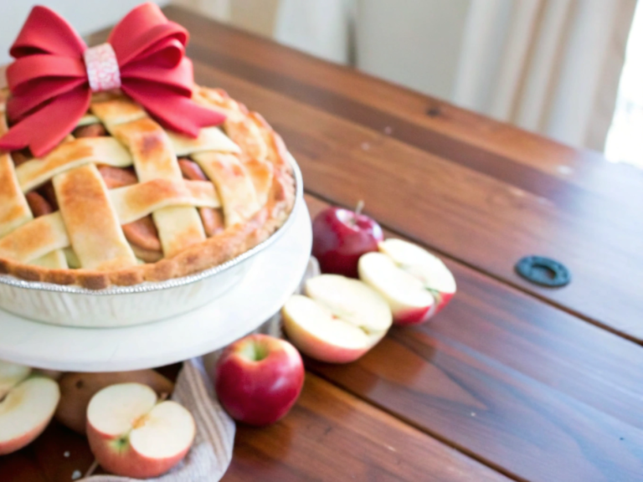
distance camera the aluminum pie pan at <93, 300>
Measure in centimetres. I'd estimate 66.3 centimetres.
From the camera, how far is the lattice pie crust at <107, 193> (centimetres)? Approximately 69.1 centimetres.
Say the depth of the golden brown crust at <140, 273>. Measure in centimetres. 66.6 centimetres.
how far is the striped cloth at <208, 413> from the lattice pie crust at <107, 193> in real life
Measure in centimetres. Just about 15.1 centimetres.
